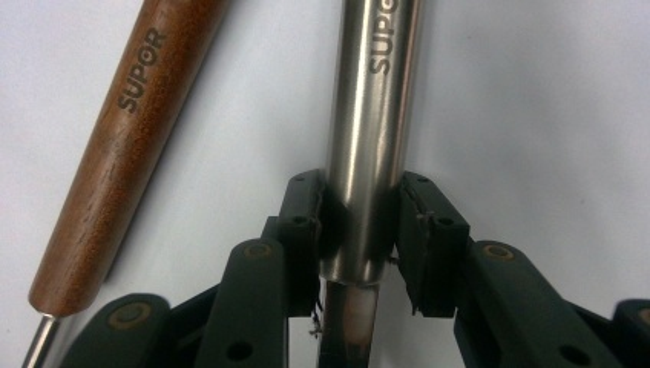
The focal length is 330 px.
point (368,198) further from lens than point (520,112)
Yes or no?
No

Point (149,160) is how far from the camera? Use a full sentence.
The z-distance from the camera to point (149,160) is 4 in.

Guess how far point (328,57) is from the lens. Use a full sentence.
The camera is separated from point (328,57) by 4 in.

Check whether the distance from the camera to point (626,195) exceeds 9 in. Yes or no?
No

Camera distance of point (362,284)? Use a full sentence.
Along the camera's viewing axis, point (362,284) is 3 in out.

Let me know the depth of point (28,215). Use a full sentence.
Point (28,215) sits 4 in from the camera.

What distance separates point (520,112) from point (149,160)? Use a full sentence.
The 3D distance between point (520,112) and point (149,160) comes to 4 in.

